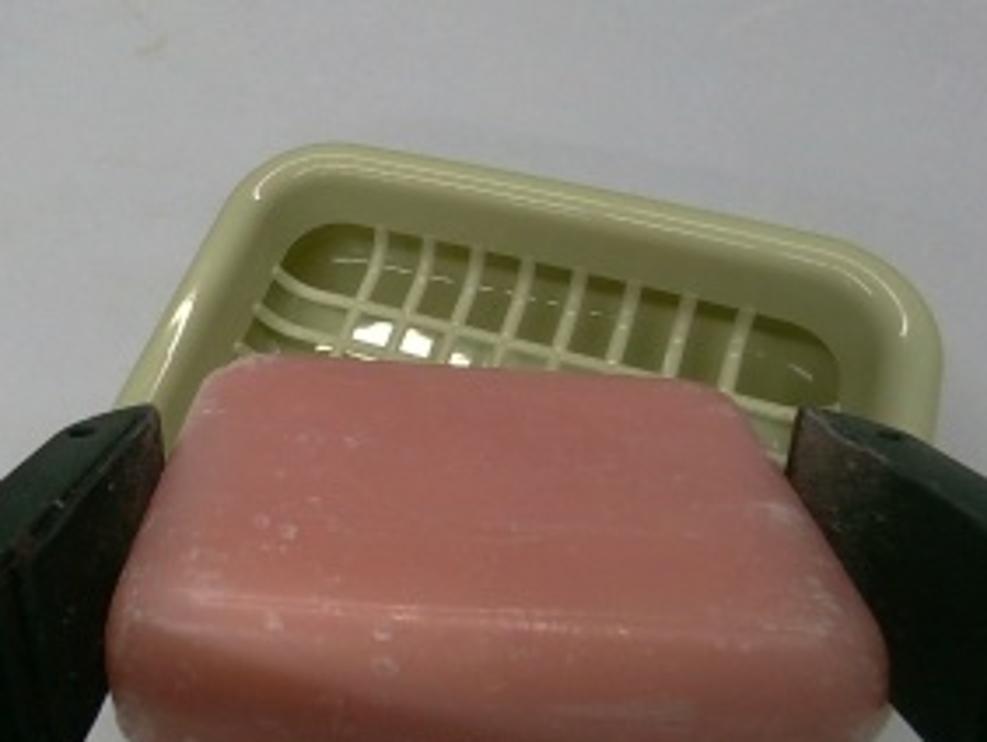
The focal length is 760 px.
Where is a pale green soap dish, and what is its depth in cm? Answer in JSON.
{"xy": [386, 253], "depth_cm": 15.3}
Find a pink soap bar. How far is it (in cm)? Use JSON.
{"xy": [484, 582], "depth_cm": 7.0}
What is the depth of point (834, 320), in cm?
12.4
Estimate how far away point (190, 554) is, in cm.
7.2
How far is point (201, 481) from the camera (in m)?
0.080
